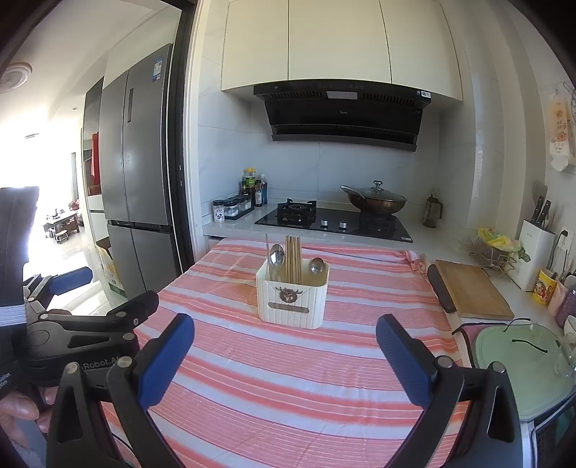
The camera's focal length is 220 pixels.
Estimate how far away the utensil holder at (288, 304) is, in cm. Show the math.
True span ≈ 15.7 cm
Opposite edges: (256, 286), (325, 296)
Span in pixels = √((325 − 256)² + (296 − 286)²) = 70 px
Distance = focal length × true span / span in pixels = 220 × 15.7 / 70 = 49.3 cm
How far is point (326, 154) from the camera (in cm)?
131.3
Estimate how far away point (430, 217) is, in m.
1.123
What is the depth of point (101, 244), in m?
1.582
